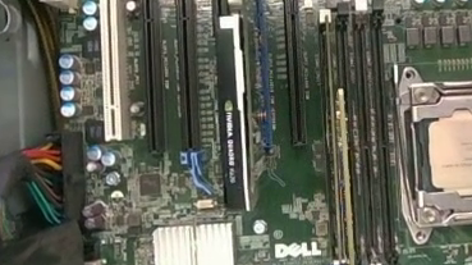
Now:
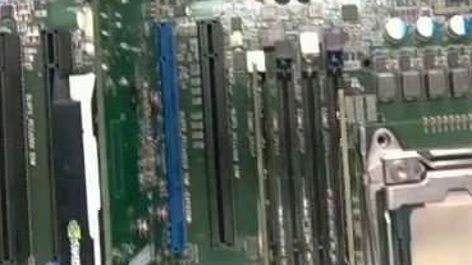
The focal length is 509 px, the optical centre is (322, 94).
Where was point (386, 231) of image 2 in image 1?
[412, 137]
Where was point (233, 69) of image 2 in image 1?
[305, 24]
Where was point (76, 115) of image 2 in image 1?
[230, 37]
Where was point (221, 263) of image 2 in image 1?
[297, 158]
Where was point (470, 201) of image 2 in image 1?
[470, 117]
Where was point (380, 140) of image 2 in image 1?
[407, 75]
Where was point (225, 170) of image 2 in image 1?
[301, 94]
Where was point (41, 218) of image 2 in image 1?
[173, 125]
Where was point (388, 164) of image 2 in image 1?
[413, 91]
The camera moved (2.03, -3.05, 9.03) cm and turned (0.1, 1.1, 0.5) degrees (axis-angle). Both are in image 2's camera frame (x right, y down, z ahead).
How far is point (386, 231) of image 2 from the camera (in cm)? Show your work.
Same point in image 1: (412, 137)
Lens distortion: small
With the camera's turn undone = (412, 137) rotated by (-0.1, -1.1, -0.5) degrees = (402, 137)
Shift in y = 137 - 231 = -94 px
Pixels from centre = 137 - 94 = 43 px
Depth = (focal length * move down - pixels from centre * move ahead) / shift = (509 * (-3.05) - 43 * 9.03) / (-94) = (-1552.45 - 388.29) / (-94) = -1940.74 / (-94) = 20.6 cm
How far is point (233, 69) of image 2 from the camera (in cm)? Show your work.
Same point in image 1: (305, 24)
Lens distortion: small
With the camera's turn undone = (305, 24) rotated by (-0.1, -1.1, -0.5) degrees = (295, 25)
Shift in x = 295 - 233 = 62 px
Pixels from centre = 295 - 322 = -27 px
Depth = (focal length * move right - pixels from centre * move ahead) / shift = (509 * 2.03 - (-27) * 9.03) / 62 = (1033.27 - (-243.81)) / 62 = 1277.08 / 62 = 20.6 cm
